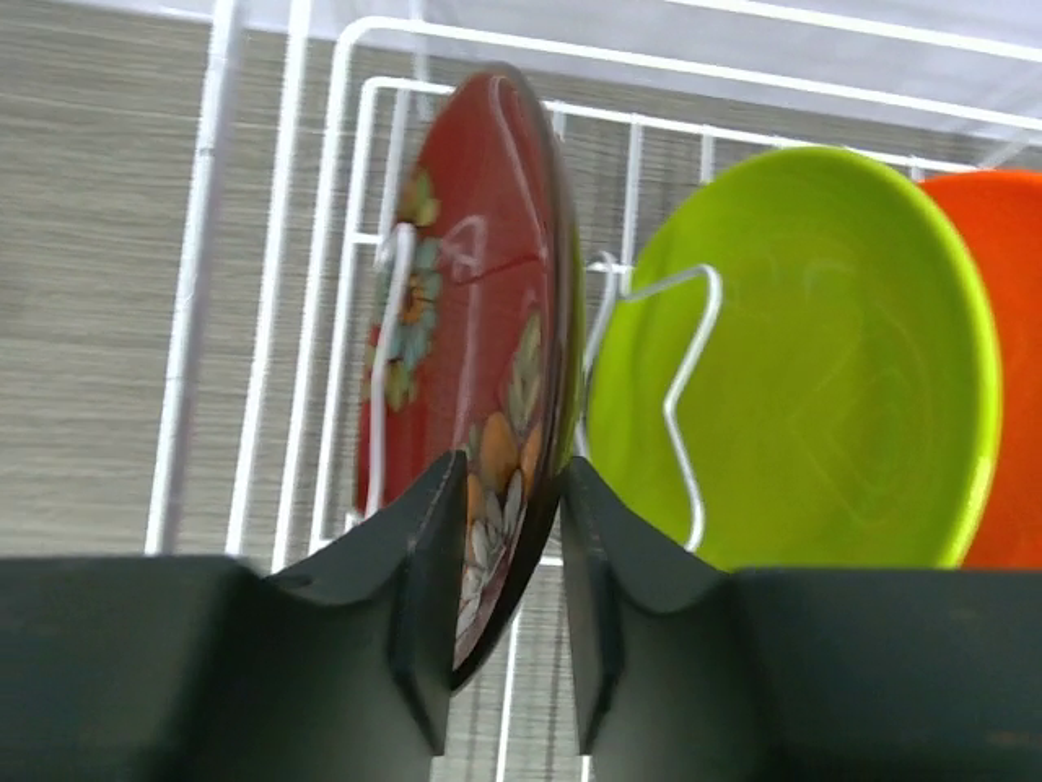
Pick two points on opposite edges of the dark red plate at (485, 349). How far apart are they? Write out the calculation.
Actual size ≈ 13.7 cm
Edge pixels: (458, 686), (506, 68)
Size in the image = √((506 - 458)² + (686 - 68)²) = 620 px
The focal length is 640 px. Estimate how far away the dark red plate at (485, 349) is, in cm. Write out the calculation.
Depth = focal length × actual size / size in the image = 640 × 13.7 / 620 = 14.1 cm
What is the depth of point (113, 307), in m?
0.24
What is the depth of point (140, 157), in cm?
24.6
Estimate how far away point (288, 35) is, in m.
0.26
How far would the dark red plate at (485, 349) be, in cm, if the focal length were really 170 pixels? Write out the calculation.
Depth = focal length × actual size / size in the image = 170 × 13.7 / 620 = 3.8 cm
